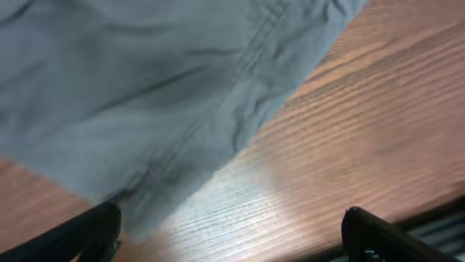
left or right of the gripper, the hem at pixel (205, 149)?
Left
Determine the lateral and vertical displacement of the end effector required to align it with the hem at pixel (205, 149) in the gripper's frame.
Left: 2.5 cm, down: 3.9 cm
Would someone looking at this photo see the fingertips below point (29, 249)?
No
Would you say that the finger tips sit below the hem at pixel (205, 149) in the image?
Yes
